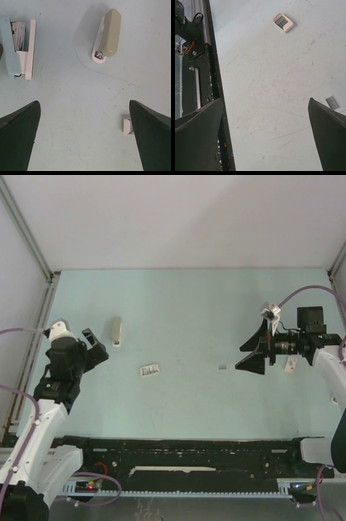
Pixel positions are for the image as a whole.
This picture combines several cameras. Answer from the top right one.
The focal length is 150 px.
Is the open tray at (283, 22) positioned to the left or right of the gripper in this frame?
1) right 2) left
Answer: 1
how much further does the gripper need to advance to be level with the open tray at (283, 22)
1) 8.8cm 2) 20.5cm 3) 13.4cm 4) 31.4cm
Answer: 4
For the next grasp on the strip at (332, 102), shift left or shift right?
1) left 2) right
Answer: 2
